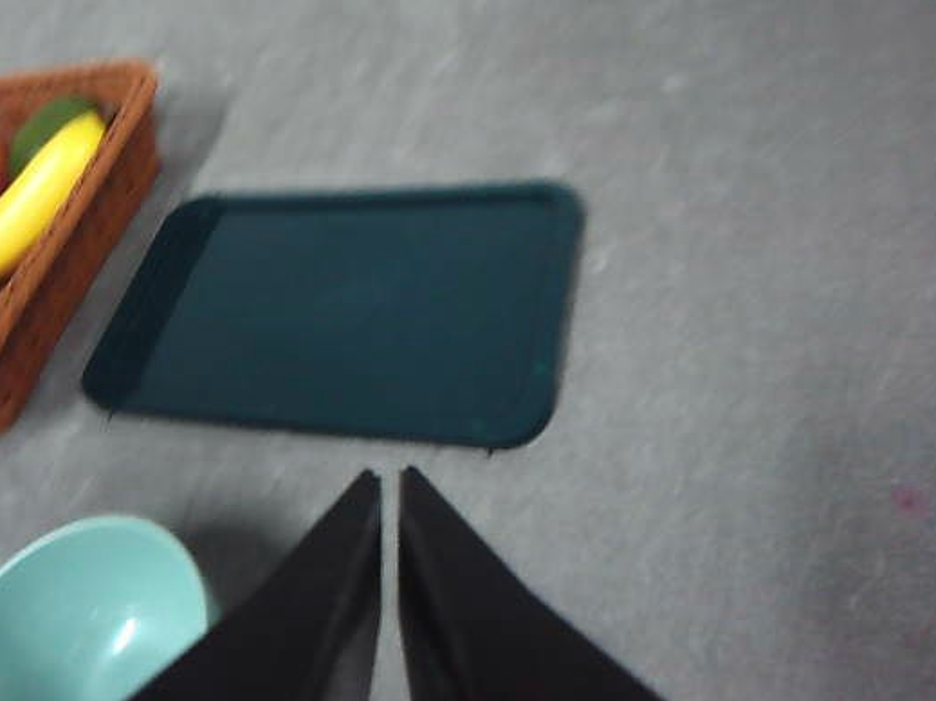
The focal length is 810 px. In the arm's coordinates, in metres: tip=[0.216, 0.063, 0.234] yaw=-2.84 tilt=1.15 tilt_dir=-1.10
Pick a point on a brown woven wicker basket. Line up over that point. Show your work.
Brown woven wicker basket: pixel (20, 312)
Going straight down, the gripper lands: below the image
Gap right in the image ≈ -0.263 m
Gap up in the image ≈ 0.235 m
Image right, in the arm's axes = (cos(yaw), sin(yaw)) = (cos(-2.84), sin(-2.84)) = (-0.955, -0.297)
Image up, in the arm's axes = (-sin(yaw), cos(yaw)) = (0.297, -0.955)
Move = gap right * image right + gap up * image up = -0.263 * (-0.955, -0.297) + 0.235 * (0.297, -0.955) = (0.321, -0.146) m
Goal = tip + move = (0.216, 0.063) + (0.321, -0.146) = (0.537, -0.083) m
Distance to move = sqrt(0.321^2 + (-0.146)^2) = 0.353 m
Lined up to begin with (within 0.02 m)? 0.353 >= 0.02, so no
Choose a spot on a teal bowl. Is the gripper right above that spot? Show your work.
Teal bowl: pixel (105, 599)
Going straight down, the gripper lands: below the image
Gap right in the image ≈ -0.206 m
Gap up in the image ≈ 0.089 m
Image right, in the arm's axes = (cos(yaw), sin(yaw)) = (cos(-2.84), sin(-2.84)) = (-0.955, -0.297)
Image up, in the arm's axes = (-sin(yaw), cos(yaw)) = (0.297, -0.955)
Move = gap right * image right + gap up * image up = -0.206 * (-0.955, -0.297) + 0.089 * (0.297, -0.955) = (0.223, -0.024) m
Goal = tip + move = (0.216, 0.063) + (0.223, -0.024) = (0.439, 0.039) m
Distance to move = sqrt(0.223^2 + (-0.024)^2) = 0.224 m
Lined up (within 0.02 m)? 0.224 >= 0.02, so no
